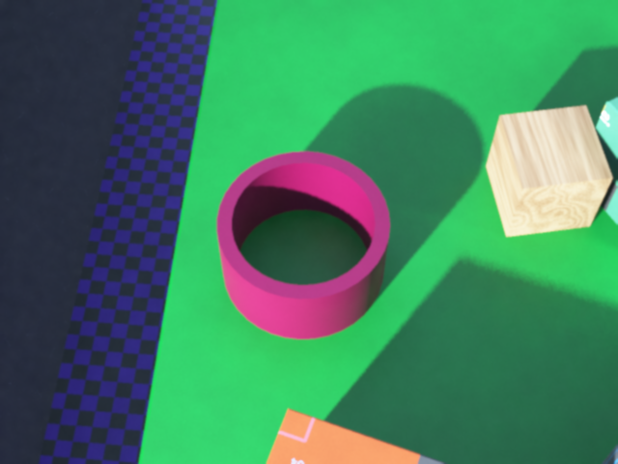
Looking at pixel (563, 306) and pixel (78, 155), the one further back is pixel (78, 155).
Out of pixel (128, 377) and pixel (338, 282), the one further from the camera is pixel (128, 377).
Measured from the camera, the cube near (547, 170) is 0.54 m away.
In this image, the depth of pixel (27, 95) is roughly 1.27 m.
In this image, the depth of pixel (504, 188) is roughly 0.56 m.
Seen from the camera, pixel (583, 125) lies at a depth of 0.55 m.
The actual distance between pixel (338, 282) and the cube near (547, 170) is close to 0.13 m.
